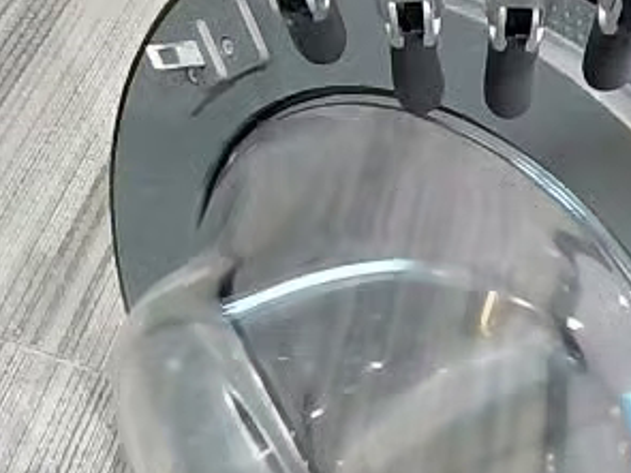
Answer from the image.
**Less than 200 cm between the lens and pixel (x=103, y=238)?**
Yes.

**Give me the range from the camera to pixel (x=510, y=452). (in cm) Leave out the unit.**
28.2

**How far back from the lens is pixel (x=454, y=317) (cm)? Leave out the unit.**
26.0

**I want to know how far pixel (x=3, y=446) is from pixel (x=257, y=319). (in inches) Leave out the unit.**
15.4

